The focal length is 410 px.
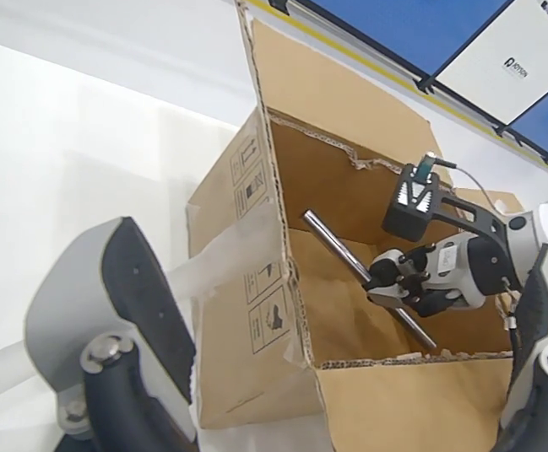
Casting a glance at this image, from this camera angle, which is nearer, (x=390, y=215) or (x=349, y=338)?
(x=390, y=215)

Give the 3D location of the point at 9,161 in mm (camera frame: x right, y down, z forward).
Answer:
(-237, -58, 396)

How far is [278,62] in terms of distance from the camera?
0.401m

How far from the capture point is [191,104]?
1537 mm

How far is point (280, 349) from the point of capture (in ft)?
0.870

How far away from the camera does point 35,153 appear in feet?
1.361

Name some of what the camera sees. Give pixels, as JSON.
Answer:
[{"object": "metal rod", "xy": [339, 244]}]

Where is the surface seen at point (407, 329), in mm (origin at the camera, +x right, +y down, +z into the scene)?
(175, 137, 510)

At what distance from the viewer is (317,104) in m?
0.407

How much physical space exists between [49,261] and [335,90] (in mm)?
320

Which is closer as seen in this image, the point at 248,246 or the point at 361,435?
the point at 361,435

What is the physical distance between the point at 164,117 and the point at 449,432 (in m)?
0.466

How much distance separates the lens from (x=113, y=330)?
0.296ft

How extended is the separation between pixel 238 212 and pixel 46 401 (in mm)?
198

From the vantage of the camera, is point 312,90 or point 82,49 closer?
point 312,90

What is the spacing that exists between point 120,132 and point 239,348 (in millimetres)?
299

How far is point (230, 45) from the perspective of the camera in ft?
6.227

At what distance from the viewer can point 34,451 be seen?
29.0 centimetres
